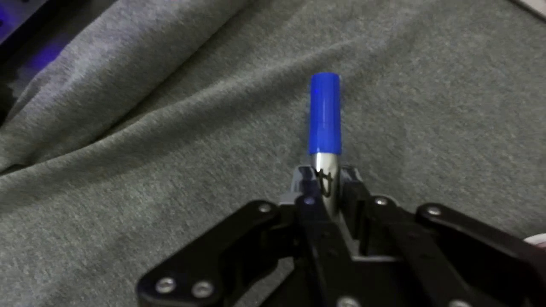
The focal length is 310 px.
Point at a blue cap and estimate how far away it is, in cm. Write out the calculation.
Pixel: (325, 123)
Edge pixels: (310, 113), (340, 113)
Apparent size = 340 - 310 = 30 px
Actual size ≈ 1.6 cm
Depth = focal length × actual size / apparent size = 310 × 1.6 / 30 = 16.5 cm
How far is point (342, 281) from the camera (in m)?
0.075
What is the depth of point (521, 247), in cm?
10.0
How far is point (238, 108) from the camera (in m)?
0.202
